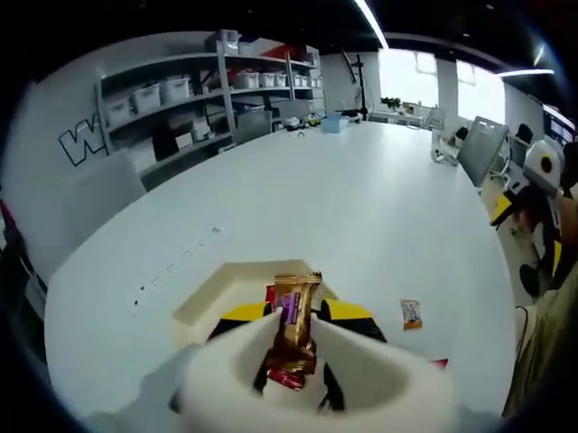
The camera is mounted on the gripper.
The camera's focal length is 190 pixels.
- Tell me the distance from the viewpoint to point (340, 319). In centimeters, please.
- ~8.0cm
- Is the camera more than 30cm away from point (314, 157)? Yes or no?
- yes
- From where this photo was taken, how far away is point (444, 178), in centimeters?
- ~46.9cm
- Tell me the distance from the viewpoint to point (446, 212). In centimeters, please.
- ~33.0cm
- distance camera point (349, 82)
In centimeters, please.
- ~377.7cm
